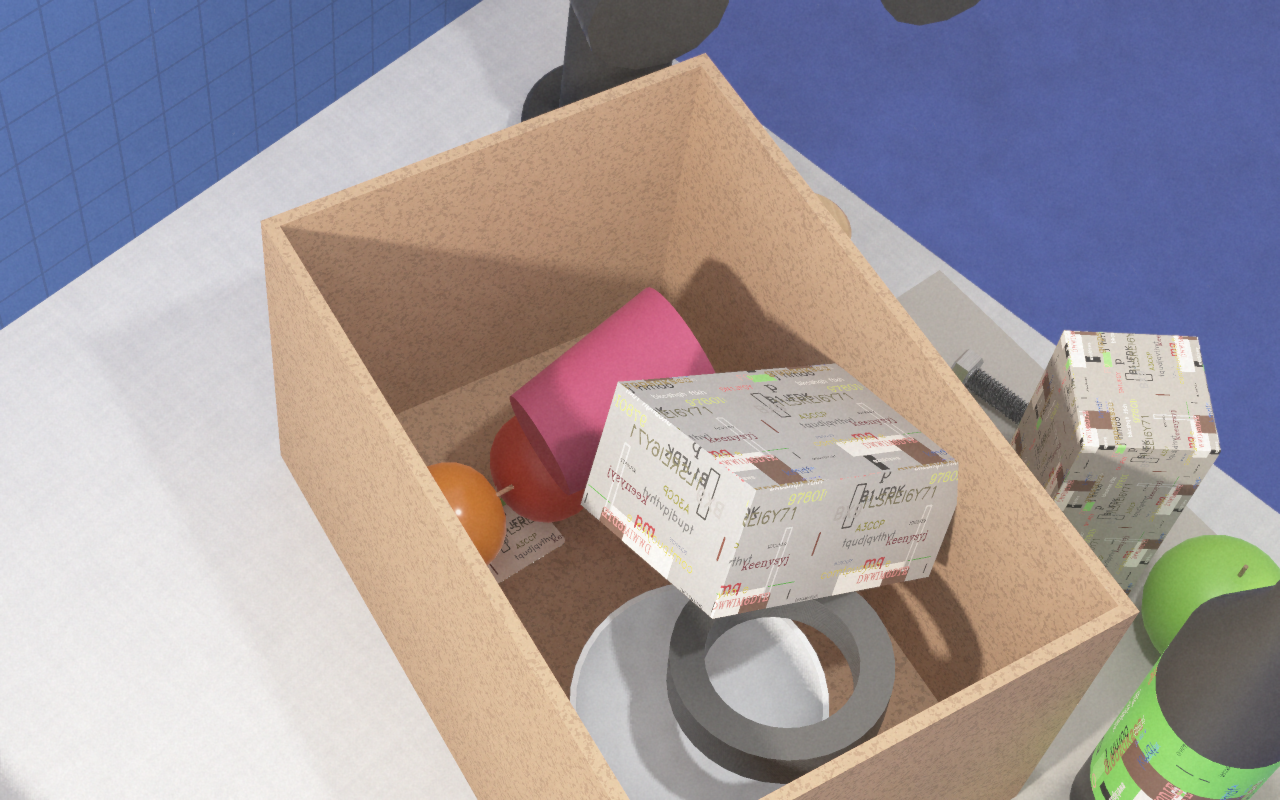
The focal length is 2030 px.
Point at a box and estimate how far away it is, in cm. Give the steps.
Pixel: (770, 486)
Opposite edges: (584, 506), (957, 475)
Apparent size = √((957 − 584)² + (506 − 475)²) = 374 px
True size ≈ 18.6 cm
Depth = focal length × true size / apparent size = 2030 × 18.6 / 374 = 101.0 cm
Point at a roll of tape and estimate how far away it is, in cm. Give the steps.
Pixel: (779, 745)
Opposite edges: (668, 695), (893, 683)
Apparent size = √((893 − 668)² + (695 − 683)²) = 225 px
True size ≈ 10.9 cm
Depth = focal length × true size / apparent size = 2030 × 10.9 / 225 = 98.3 cm
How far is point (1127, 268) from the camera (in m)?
2.220
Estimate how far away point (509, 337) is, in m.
1.201
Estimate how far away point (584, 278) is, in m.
1.194
